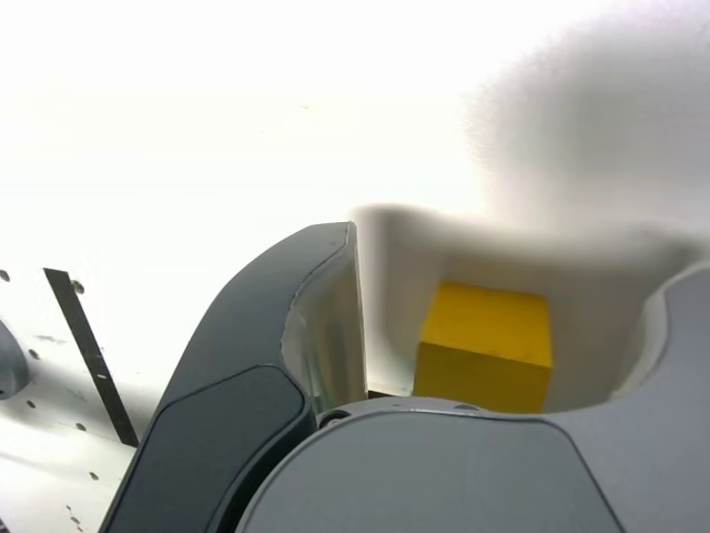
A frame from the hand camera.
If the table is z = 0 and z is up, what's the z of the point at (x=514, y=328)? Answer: 24 mm.
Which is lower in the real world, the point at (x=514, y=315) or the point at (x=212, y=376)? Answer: The point at (x=514, y=315).
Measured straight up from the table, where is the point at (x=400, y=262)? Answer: 0 mm.
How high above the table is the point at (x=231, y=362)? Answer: 101 mm.
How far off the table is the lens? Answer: 150 mm.
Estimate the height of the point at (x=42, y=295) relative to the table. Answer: 0 mm.
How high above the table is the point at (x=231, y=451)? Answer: 116 mm.
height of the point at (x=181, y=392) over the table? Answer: 109 mm.
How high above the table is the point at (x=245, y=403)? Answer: 108 mm.
